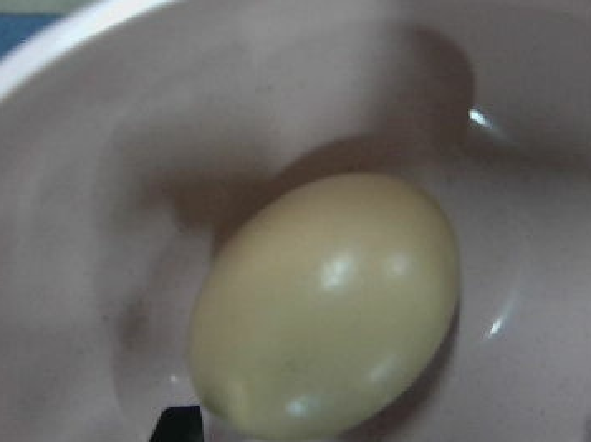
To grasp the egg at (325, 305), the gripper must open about 5 centimetres.
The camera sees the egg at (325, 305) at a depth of 13 centimetres.
